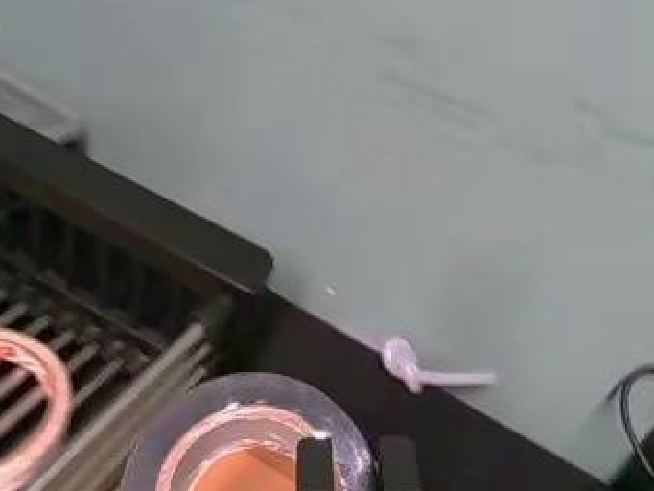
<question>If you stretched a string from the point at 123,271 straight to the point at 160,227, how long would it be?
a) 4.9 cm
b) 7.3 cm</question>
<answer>a)</answer>
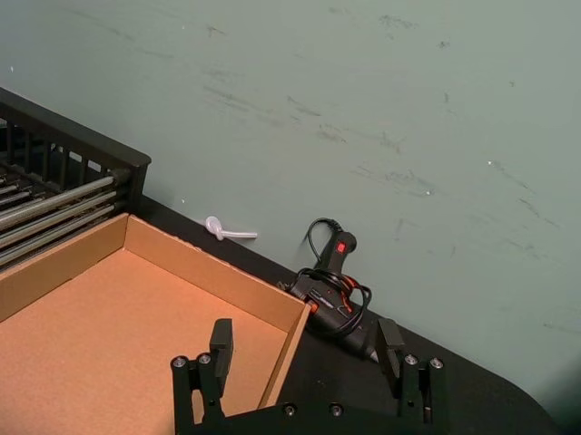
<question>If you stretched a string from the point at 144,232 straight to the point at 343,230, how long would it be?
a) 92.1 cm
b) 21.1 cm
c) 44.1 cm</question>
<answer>b)</answer>
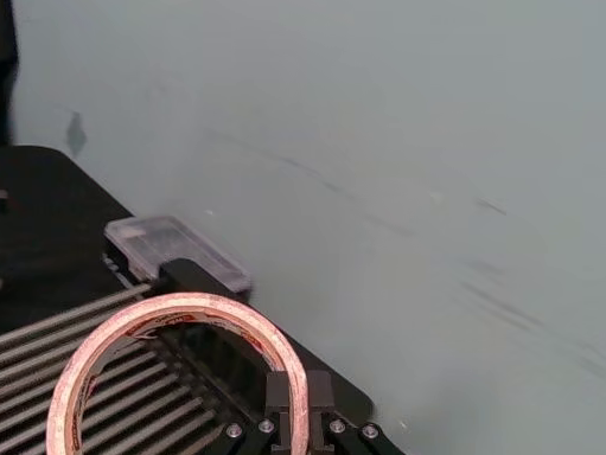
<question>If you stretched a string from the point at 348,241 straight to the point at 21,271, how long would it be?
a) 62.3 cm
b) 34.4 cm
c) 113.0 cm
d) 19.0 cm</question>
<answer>b)</answer>
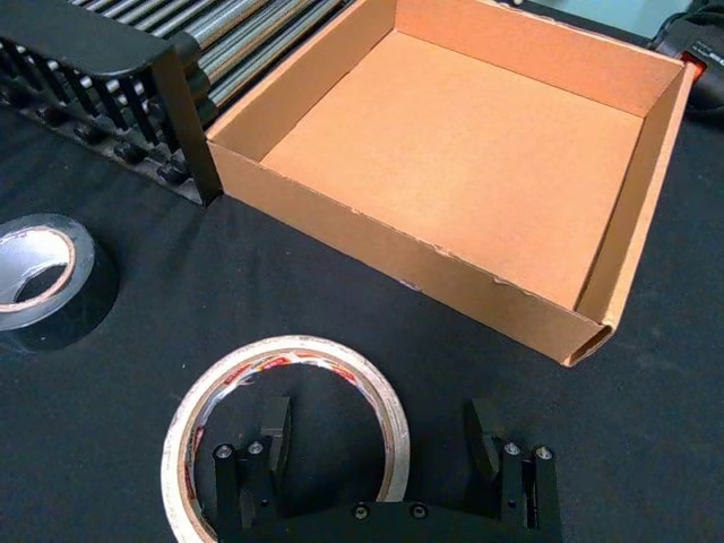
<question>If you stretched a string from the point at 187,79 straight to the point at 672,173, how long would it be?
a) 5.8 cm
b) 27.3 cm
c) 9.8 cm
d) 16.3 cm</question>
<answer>b)</answer>
